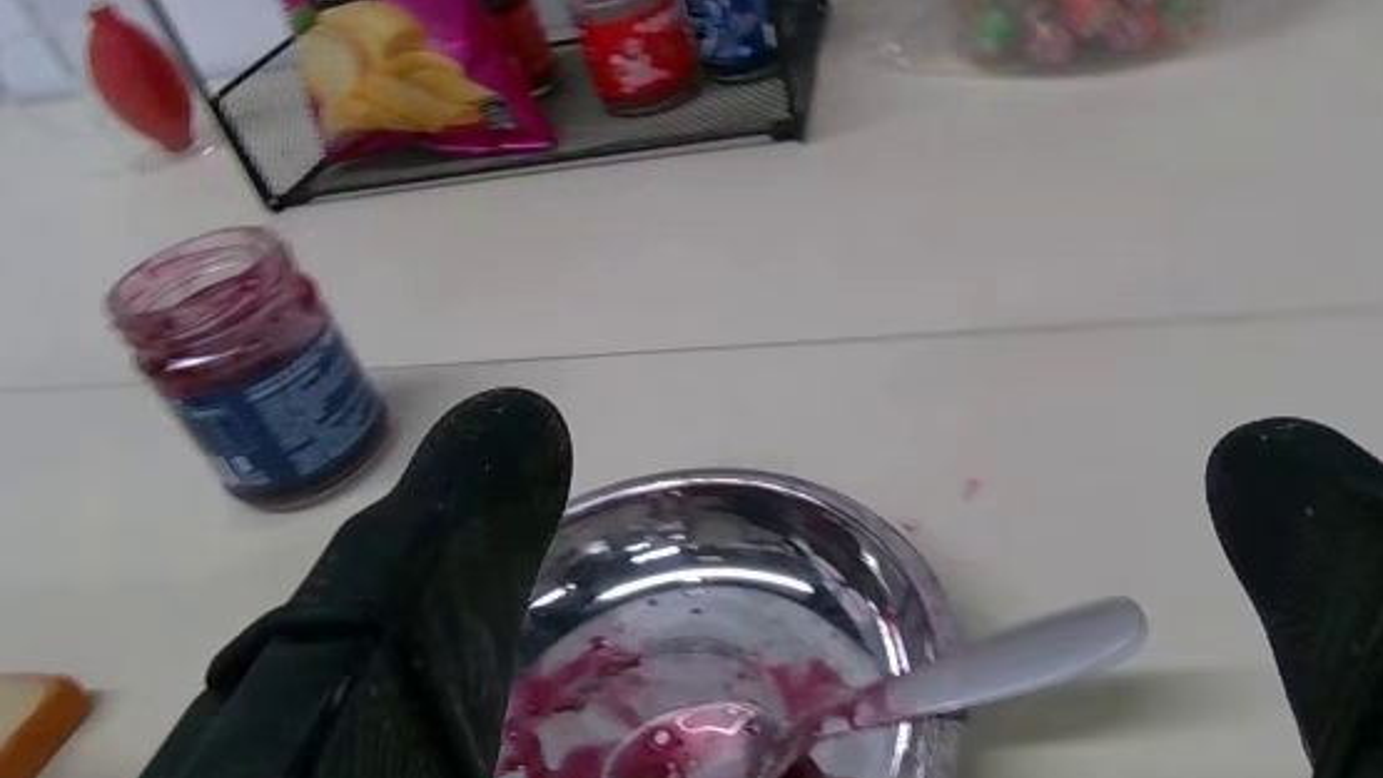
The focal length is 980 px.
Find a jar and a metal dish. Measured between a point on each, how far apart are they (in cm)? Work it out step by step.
Jar: at (230, 332), depth ≈ 29.0 cm
Metal dish: at (738, 582), depth ≈ 25.2 cm
Gap in the image plane ≈ 16.8 cm
Depth gap = 29.0 − 25.2 = 3.8 cm
Straight-line distance = √(gap in the image plane² + depth gap²) = √(16.8² + 3.8²) = 17.2 cm
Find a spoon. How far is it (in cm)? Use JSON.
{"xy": [693, 764], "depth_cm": 21.7}
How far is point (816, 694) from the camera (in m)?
0.223
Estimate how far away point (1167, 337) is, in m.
0.315
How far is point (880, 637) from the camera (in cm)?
22.5
